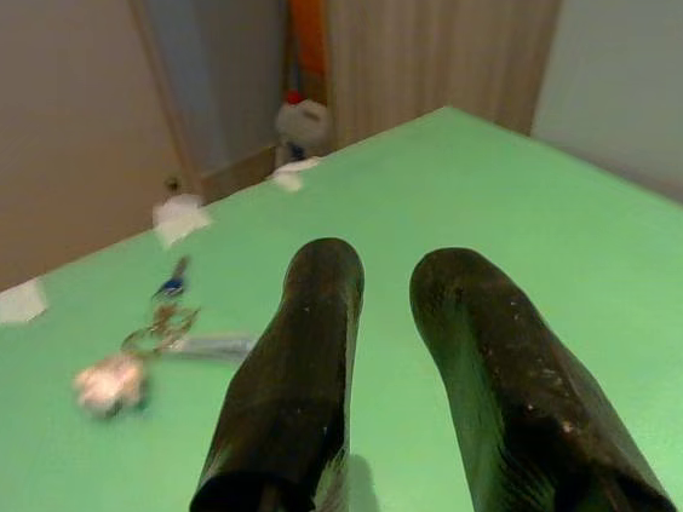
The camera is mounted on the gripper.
<question>distance from camera to the surface at [478, 73]?</question>
<answer>71.8 centimeters</answer>
<question>Estimate how far from the lens the surface at [561, 168] is.</question>
<answer>48.3 centimeters</answer>
<question>is the surface at [423, 75] more distant from the lens than the surface at [151, 315]</question>
<answer>yes</answer>
<question>Say the depth of the keys @ [164, 315].</question>
<answer>36.3 centimeters</answer>
<question>Does the surface at [79, 481] fall at a range of less than 50 centimeters from the camera?</question>
<answer>yes</answer>
<question>Could you tell me how far apart the surface at [561, 168] and the keys @ [164, 315] really are?</question>
<answer>39.5 centimeters</answer>
<question>Check: the surface at [422, 41] nearer than 50 centimeters to camera?</question>
<answer>no</answer>
<question>Is the surface at [449, 316] more distant from the camera than 3 centimeters?</question>
<answer>yes</answer>
